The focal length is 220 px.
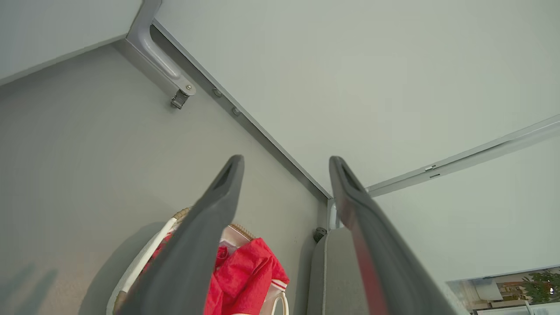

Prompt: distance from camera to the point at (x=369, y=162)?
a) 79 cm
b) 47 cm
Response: a

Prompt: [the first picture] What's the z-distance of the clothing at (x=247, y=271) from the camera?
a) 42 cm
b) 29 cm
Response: a

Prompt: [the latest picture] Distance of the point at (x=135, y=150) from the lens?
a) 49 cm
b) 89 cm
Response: a

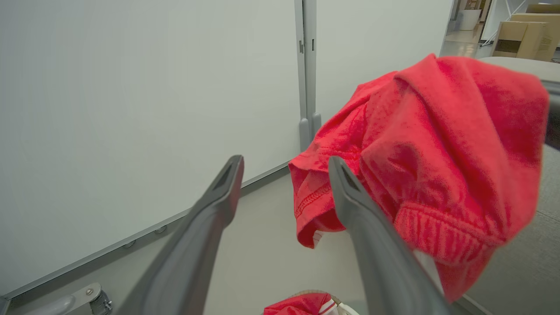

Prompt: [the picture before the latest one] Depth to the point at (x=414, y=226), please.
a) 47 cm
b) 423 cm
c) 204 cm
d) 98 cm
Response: d

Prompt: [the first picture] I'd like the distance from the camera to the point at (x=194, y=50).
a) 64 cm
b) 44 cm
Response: a

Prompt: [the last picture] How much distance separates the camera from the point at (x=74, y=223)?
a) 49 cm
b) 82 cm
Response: a

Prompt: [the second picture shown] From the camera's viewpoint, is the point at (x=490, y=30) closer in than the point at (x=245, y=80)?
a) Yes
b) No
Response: b

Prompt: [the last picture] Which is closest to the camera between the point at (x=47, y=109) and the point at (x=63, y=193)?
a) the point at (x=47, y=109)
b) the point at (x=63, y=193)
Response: a

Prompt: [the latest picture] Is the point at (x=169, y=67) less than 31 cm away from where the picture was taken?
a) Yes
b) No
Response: b

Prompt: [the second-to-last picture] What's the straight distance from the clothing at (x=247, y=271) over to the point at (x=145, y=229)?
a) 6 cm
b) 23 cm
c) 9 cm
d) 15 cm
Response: b

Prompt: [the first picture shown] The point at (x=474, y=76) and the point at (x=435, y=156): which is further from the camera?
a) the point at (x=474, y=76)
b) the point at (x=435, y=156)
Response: b

